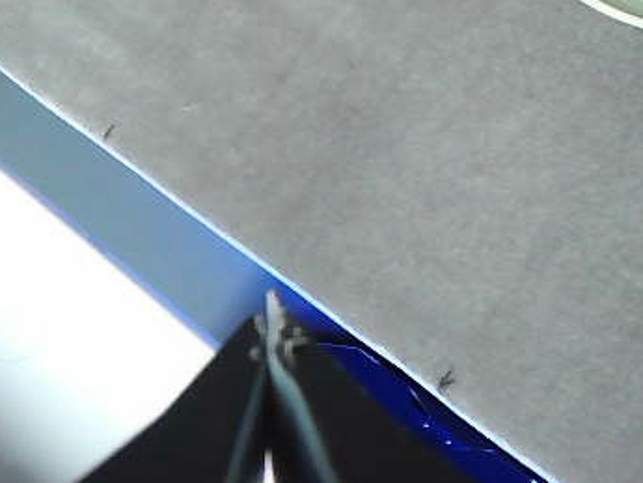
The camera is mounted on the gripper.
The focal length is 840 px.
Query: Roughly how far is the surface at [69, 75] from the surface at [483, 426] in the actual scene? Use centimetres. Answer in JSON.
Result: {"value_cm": 28.3}
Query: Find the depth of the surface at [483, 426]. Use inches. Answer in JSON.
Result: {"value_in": 13.4}
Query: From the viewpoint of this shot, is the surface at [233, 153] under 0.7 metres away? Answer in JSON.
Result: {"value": true}
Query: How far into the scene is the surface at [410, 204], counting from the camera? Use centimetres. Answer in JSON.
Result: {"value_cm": 37.1}
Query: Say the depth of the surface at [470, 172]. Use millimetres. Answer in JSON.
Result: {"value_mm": 364}
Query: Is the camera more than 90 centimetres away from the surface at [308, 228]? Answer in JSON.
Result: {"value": false}
